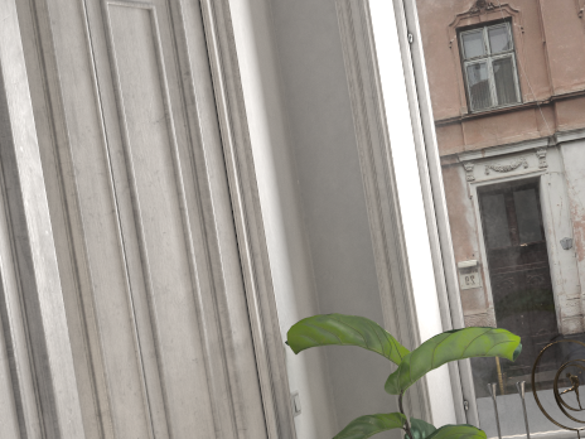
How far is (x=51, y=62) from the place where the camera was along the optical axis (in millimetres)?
3016

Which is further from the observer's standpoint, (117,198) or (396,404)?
(396,404)

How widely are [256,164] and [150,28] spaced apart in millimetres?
605

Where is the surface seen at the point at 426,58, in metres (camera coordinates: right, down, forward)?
(0.54, -0.64, 4.50)

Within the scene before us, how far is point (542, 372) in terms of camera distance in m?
4.36

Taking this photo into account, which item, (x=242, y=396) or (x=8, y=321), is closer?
(x=8, y=321)

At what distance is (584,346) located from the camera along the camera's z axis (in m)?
4.08

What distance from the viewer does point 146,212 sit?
3.21m

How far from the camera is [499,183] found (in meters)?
4.41

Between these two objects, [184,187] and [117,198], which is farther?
[184,187]

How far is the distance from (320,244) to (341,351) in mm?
400

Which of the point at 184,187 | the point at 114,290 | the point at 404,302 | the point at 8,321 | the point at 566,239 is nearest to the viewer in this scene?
the point at 8,321

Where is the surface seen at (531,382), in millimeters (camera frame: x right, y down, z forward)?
(926, 632, 4257)

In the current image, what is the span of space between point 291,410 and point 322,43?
138cm

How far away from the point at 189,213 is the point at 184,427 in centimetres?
62

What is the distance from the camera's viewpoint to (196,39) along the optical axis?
3.44 meters

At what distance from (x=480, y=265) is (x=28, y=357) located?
2.51 metres

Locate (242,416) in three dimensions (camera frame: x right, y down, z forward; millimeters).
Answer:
(-149, 591, 3336)

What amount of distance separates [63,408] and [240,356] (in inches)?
42.9

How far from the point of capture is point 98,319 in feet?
9.80

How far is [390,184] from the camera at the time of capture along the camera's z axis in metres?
4.01

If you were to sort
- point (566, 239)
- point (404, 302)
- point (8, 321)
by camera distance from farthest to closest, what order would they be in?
point (566, 239) > point (404, 302) > point (8, 321)

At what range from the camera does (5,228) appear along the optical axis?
228 centimetres
